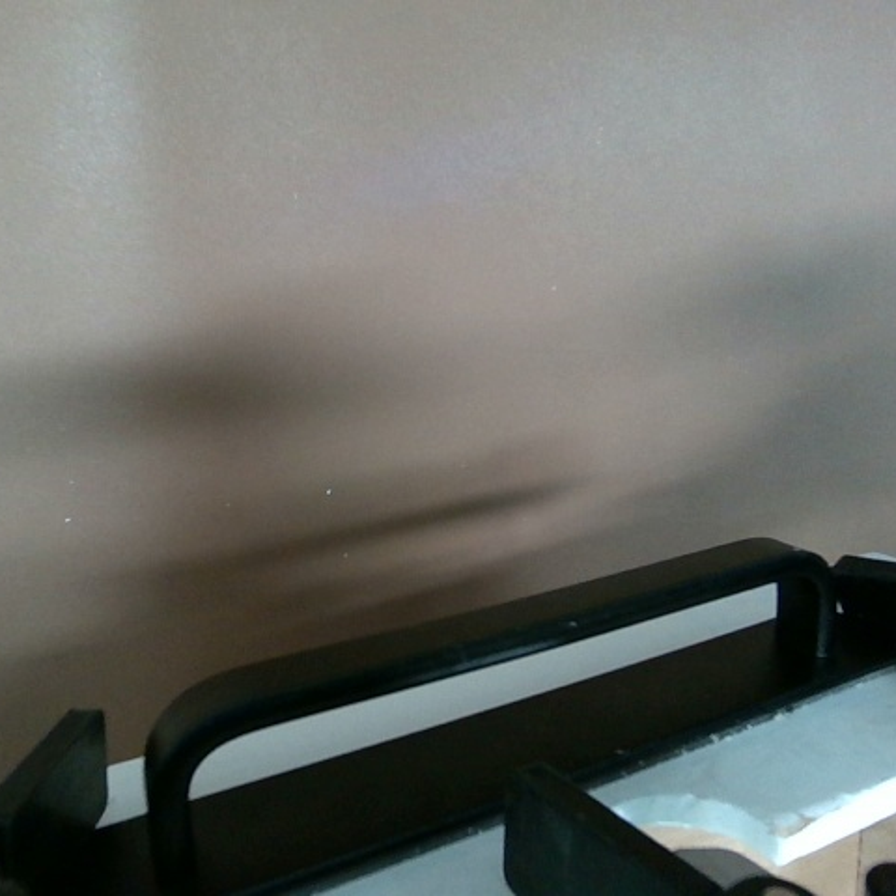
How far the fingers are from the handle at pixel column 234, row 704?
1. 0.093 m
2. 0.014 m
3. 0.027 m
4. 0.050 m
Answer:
3
